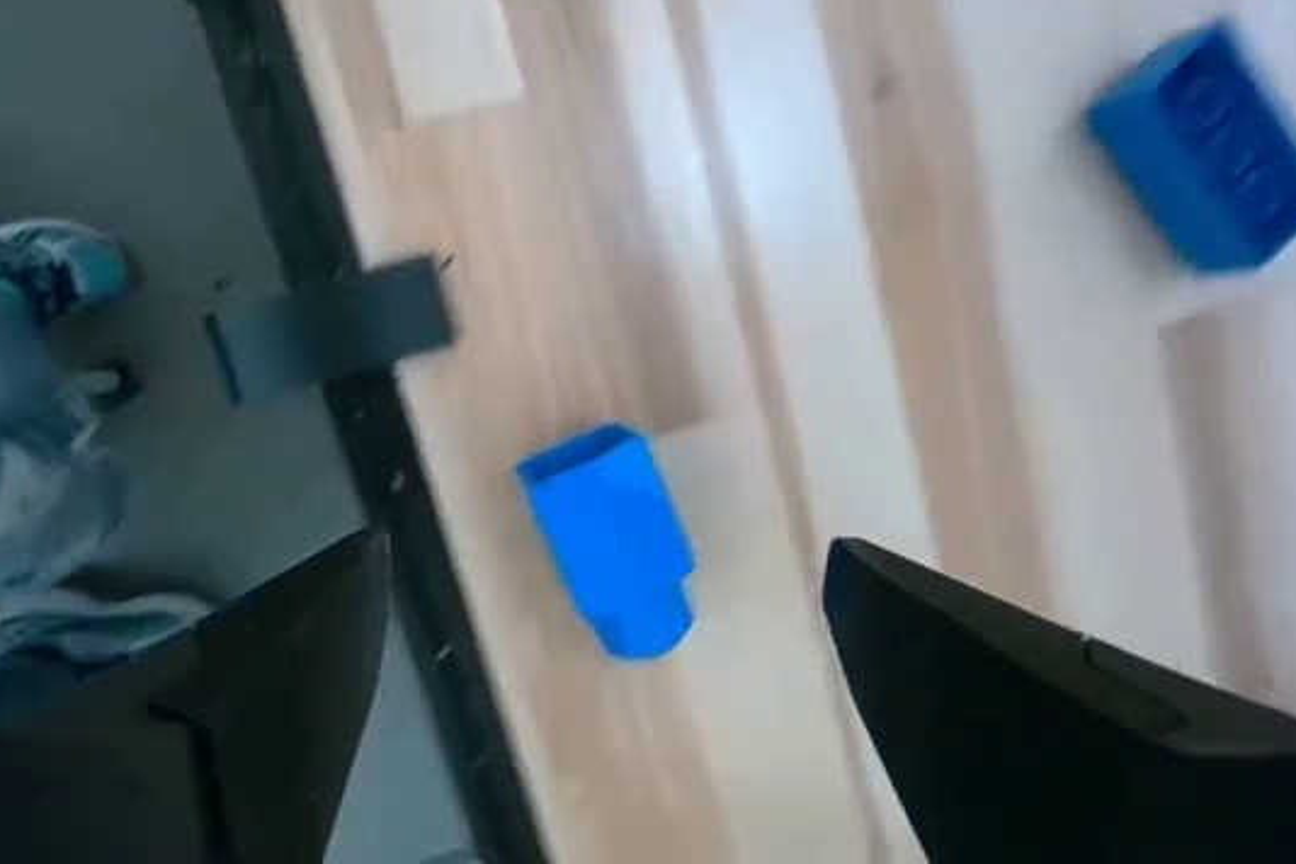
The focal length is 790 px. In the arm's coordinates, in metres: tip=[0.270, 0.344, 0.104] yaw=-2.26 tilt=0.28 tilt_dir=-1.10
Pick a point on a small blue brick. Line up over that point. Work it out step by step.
Small blue brick: pixel (607, 537)
Where the gripper would land: (541, 473)
Offset right in the picture ≈ 0.017 m
Offset up in the picture ≈ -0.016 m
Picture right, in the arm's axes = (cos(yaw), sin(yaw)) = (cos(-2.26), sin(-2.26)) = (-0.636, -0.772)
Picture up, in the arm's axes = (-sin(yaw), cos(yaw)) = (0.772, -0.636)
Move = offset right × picture right + offset up × picture up = 0.017 × (-0.636, -0.772) + (-0.016) × (0.772, -0.636) = (-0.023, -0.003) m
New position = tip + move = (0.270, 0.344) + (-0.023, -0.003) = (0.247, 0.341) m
Length of the move = √((-0.023)² + (-0.003)²) = 0.023 m
Lined up before the move (within 0.02 m)? 0.023 ≥ 0.02, so no
